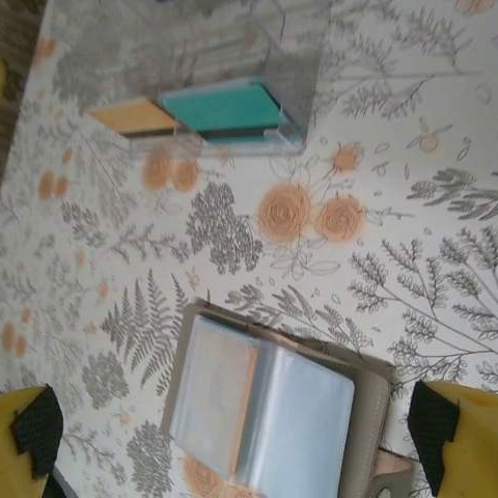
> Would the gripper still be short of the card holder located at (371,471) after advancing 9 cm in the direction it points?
Nope
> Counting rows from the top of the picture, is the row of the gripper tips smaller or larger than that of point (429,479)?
Smaller
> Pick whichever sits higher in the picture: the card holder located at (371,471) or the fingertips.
The fingertips
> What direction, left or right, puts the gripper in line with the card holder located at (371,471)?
Right
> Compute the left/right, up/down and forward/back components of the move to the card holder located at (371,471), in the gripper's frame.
Right 7.4 cm, down 12.5 cm, forward 7.3 cm
